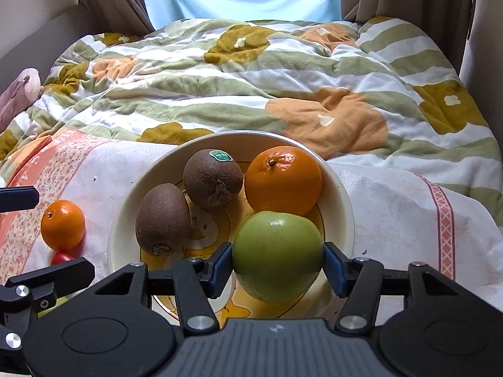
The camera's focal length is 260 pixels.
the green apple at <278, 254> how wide 4.4 cm.
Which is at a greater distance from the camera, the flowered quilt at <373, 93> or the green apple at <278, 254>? The flowered quilt.
